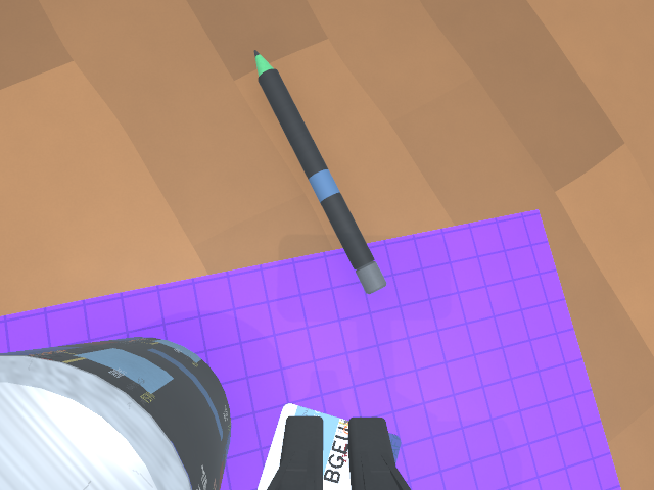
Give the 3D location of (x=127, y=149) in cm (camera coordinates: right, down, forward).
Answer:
(-8.9, -4.2, 19.5)

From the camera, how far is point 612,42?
0.815ft

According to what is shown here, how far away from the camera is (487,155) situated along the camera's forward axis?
223 millimetres

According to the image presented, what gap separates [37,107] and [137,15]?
0.205 ft

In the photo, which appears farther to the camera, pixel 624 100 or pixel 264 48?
pixel 624 100

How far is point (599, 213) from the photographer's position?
0.746 feet

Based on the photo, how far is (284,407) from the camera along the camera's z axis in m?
0.185

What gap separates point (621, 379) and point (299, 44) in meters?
0.228

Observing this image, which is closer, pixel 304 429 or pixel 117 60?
pixel 304 429

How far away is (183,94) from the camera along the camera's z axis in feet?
0.666

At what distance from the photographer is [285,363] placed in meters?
0.189

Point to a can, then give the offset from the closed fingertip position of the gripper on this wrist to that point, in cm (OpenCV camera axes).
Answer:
[111, 418], offset (-4.0, -2.4, -5.0)

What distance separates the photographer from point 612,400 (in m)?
0.211

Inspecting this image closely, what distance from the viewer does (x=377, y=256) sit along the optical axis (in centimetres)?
20.4

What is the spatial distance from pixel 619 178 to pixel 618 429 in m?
0.127

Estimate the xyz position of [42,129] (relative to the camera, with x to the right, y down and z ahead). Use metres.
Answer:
(-0.124, -0.050, 0.190)

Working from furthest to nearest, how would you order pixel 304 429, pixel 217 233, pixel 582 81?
pixel 582 81, pixel 217 233, pixel 304 429

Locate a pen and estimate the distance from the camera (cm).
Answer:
(320, 177), 19.5 cm

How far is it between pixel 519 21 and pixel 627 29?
0.068 metres
